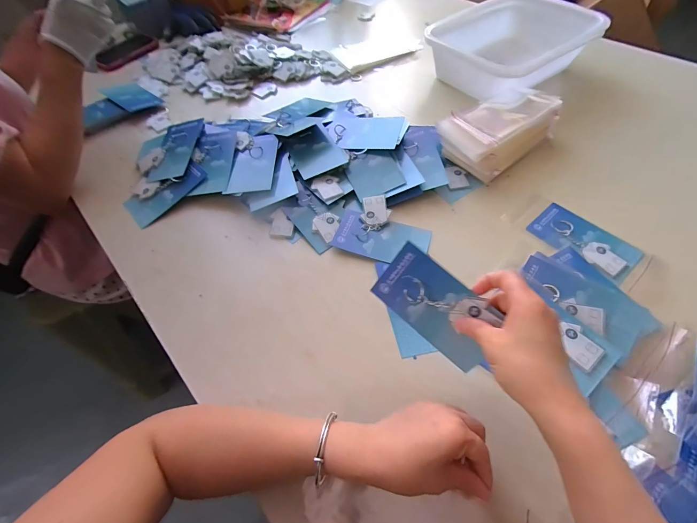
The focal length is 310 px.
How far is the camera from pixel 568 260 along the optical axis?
0.43 m

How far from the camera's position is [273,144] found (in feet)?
1.85

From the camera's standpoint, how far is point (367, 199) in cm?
49.9

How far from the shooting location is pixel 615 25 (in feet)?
4.00

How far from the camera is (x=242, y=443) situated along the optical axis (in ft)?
0.94

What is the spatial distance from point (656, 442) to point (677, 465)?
1.9cm

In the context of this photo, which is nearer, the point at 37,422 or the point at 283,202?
the point at 283,202

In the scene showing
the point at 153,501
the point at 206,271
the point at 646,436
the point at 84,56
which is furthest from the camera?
the point at 84,56

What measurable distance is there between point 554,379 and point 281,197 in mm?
424

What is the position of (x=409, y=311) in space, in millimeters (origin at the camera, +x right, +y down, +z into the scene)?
(67, 55, 347)

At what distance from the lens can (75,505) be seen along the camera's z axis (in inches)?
8.36

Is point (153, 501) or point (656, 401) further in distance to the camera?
point (656, 401)

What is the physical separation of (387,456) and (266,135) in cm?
54.2

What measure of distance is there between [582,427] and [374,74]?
31.30 inches

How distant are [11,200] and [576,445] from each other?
0.81m

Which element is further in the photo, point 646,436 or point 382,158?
point 382,158

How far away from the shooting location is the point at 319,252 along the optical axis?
46.3 centimetres

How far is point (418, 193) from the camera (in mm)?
503

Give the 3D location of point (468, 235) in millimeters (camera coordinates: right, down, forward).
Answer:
(181, -40, 475)

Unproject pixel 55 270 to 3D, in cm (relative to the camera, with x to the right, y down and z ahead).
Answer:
(-59.5, 1.8, 64.0)

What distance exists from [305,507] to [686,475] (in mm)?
338

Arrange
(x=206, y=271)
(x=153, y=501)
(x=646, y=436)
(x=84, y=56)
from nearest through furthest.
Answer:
(x=153, y=501) < (x=646, y=436) < (x=206, y=271) < (x=84, y=56)

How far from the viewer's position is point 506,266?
0.43 metres
